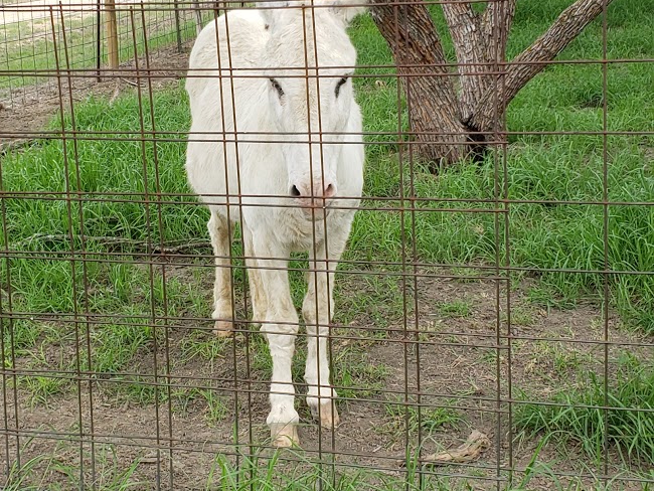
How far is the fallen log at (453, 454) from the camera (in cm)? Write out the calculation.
Edges: (423, 466), (486, 434)
Actual span ≈ 24.2 cm
Apparent span = √((486 - 423)² + (466 - 434)²) = 71 px
Focal length ≈ 1010 px
Distance = focal length × actual span / apparent span = 1010 × 24.2 / 71 = 344.3 cm
